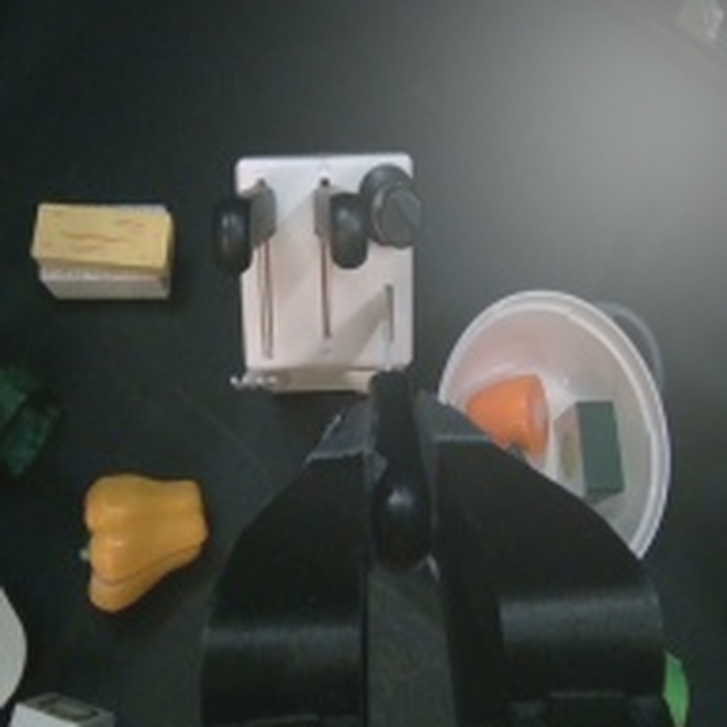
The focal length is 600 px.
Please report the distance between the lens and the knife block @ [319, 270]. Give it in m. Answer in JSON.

{"value_m": 0.235}

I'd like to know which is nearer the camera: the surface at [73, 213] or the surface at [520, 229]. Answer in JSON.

{"value": "surface at [73, 213]"}

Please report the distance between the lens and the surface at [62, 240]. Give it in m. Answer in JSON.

{"value_m": 0.313}

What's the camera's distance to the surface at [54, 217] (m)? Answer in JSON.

{"value_m": 0.316}

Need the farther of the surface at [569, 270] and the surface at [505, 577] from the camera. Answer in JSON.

{"value": "surface at [569, 270]"}

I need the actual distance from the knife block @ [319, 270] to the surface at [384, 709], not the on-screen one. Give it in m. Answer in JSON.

{"value_m": 0.175}

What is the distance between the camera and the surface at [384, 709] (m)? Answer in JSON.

{"value_m": 0.303}

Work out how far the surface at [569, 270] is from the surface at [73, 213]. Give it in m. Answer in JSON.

{"value_m": 0.287}

